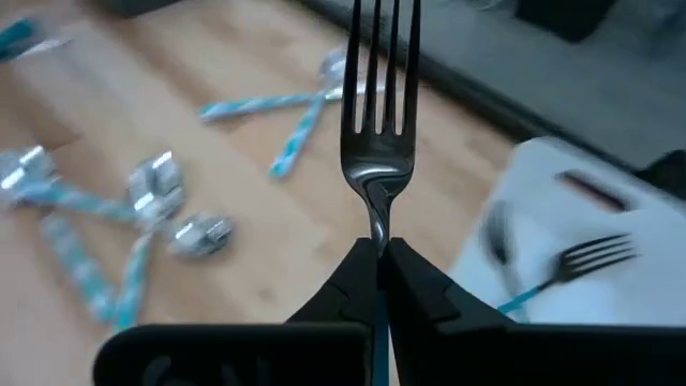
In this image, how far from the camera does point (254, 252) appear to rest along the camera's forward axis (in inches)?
10.89

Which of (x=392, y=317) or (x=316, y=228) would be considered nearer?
(x=392, y=317)

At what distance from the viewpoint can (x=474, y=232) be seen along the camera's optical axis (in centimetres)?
31.2

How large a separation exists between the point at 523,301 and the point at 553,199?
87mm

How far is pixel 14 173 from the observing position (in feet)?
0.896

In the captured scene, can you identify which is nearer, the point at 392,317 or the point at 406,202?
the point at 392,317

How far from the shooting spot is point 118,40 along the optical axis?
0.409 meters

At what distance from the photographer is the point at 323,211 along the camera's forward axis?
1.005 ft

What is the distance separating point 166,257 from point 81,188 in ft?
0.343

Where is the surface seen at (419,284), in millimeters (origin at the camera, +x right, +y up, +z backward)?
(15, -20, -74)

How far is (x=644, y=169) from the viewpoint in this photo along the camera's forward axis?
37.9 cm

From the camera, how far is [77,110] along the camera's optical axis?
0.338 metres

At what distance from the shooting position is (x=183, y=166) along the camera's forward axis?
316mm

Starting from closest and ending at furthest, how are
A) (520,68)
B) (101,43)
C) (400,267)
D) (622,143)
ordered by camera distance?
(400,267)
(101,43)
(622,143)
(520,68)

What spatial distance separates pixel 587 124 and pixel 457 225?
1838mm

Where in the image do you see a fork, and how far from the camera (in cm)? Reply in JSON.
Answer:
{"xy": [377, 152], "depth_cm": 11.7}

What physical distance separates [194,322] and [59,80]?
1.010 feet

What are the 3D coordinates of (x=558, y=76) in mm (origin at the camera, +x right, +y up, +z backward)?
(1197, 664, -1959)
